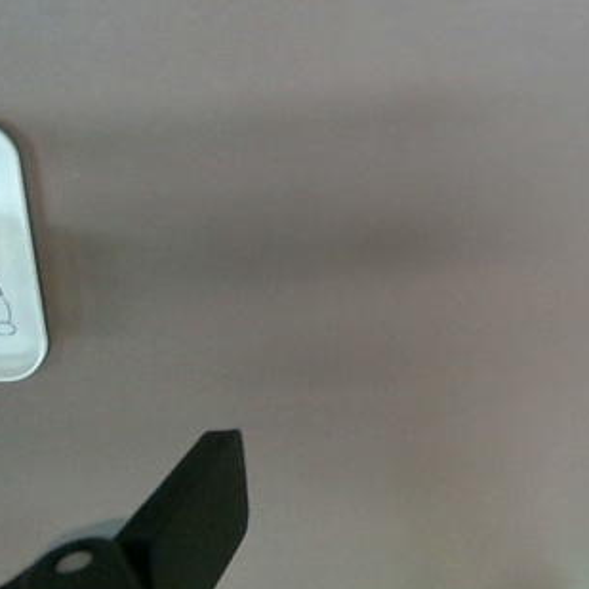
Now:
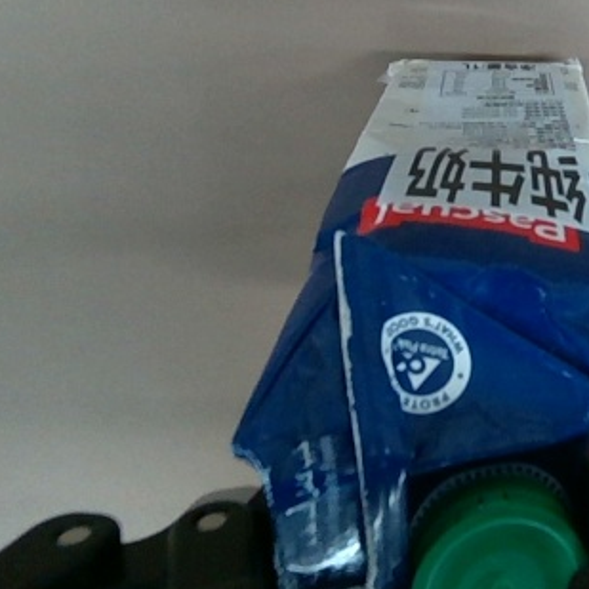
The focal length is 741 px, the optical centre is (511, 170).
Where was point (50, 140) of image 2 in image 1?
[282, 166]
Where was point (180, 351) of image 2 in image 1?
[355, 293]
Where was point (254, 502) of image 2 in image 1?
on the gripper
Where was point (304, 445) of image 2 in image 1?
moved
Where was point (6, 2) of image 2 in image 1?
[262, 90]
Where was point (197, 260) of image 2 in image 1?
[366, 231]
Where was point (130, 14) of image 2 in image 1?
[330, 89]
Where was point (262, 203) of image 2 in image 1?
[404, 190]
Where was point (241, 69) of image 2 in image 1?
[390, 113]
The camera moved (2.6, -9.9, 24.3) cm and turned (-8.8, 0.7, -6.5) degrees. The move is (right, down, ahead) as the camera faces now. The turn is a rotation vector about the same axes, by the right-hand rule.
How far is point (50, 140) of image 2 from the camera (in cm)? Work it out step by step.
Match in image 1: (282, 166)
Lens distortion: small
Corrected for the turn = (282, 166) rotated by (8.8, -0.7, 6.5) degrees = (277, 24)
Parallax in x = 277 − 50 = 227 px
Pixels from centre = 277 − 511 = -234 px
Depth = (focal length × move right − pixels from centre × move ahead) ÷ parallax = (741 × 2.6 − (-234) × 24.3) ÷ 227 = (1926.6 − (-5686.2)) ÷ 227 = 7612.8 ÷ 227 = 33.5 cm
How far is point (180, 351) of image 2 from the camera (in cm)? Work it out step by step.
Match in image 1: (355, 293)
Lens distortion: small
Corrected for the turn = (355, 293) rotated by (8.8, -0.7, 6.5) degrees = (341, 160)
Parallax in y = 160 − 351 = -191 px
Pixels from centre = 160 − 170 = -10 px
Depth = (focal length × move down − pixels from centre × move ahead) ÷ parallax = (741 × (-9.9) − (-10) × 24.3) ÷ (-191) = (-7335.9 − (-243)) ÷ (-191) = -7092.9 ÷ (-191) = 37.1 cm
